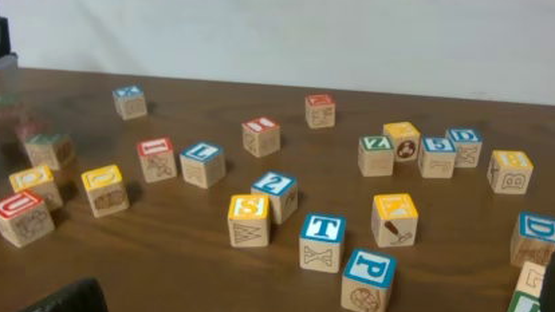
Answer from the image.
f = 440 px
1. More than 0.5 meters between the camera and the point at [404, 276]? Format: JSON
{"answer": false}
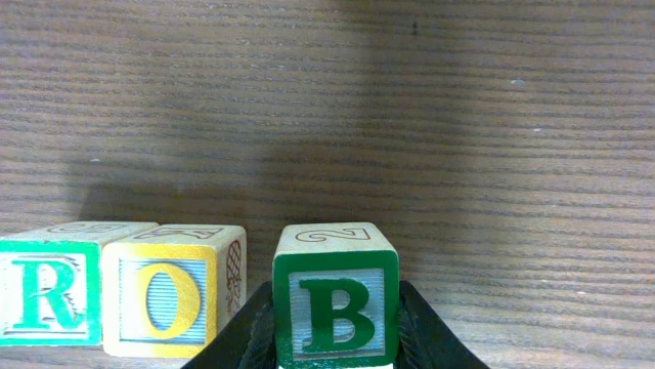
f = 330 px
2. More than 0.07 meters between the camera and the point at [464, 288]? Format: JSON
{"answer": true}
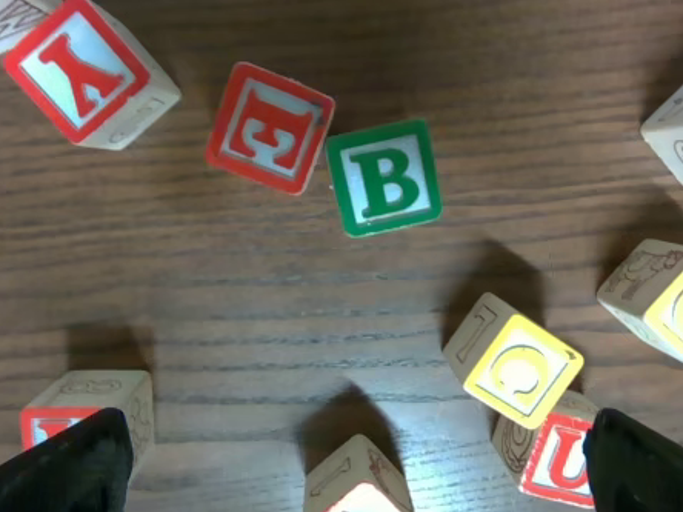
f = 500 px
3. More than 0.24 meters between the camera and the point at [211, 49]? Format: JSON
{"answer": false}
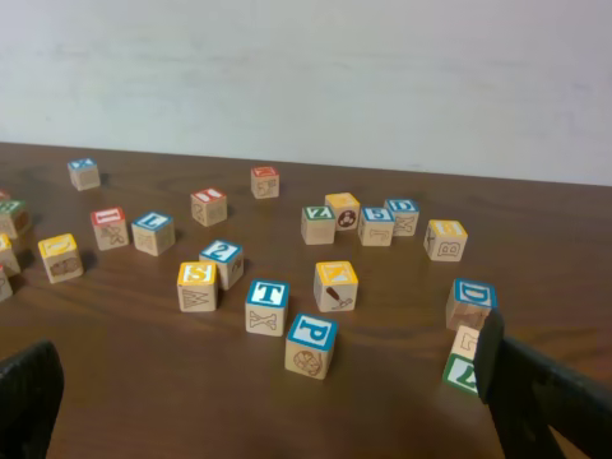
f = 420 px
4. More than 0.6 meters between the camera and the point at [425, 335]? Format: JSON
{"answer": false}
